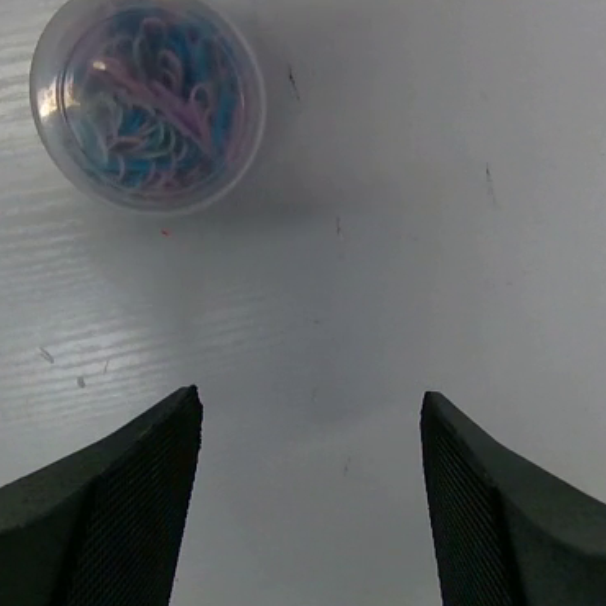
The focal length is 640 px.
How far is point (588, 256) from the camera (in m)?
0.277
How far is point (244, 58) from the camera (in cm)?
21.4
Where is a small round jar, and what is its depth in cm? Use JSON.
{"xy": [148, 94], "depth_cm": 16.9}
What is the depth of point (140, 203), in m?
0.179
